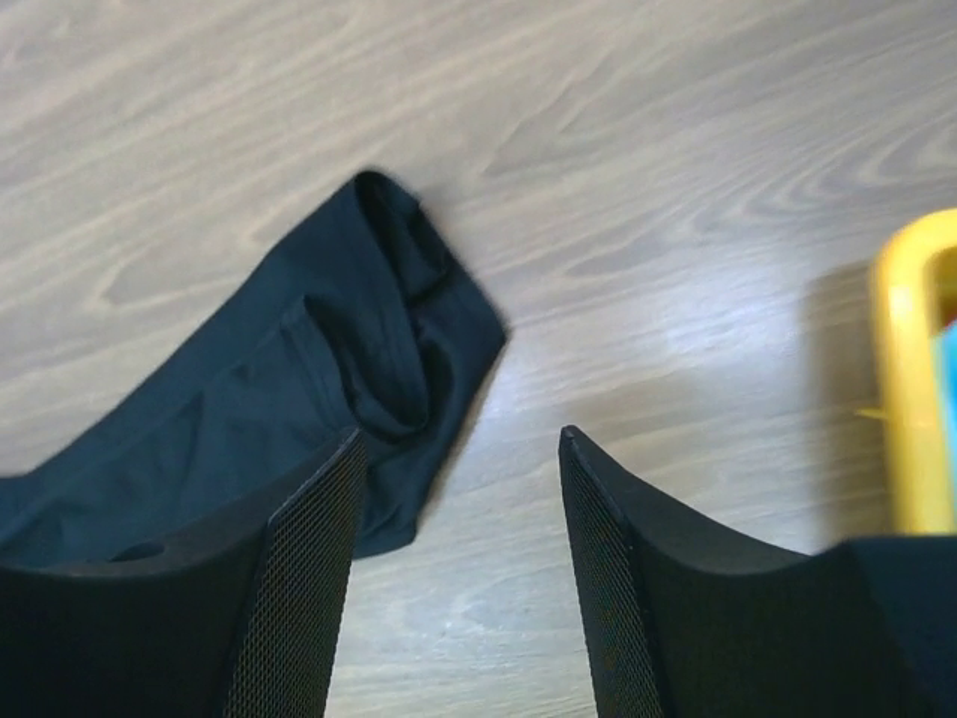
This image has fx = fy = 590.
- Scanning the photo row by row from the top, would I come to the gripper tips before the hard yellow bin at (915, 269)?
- no
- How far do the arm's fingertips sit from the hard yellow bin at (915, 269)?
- 14.7 cm
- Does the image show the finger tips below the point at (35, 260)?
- yes
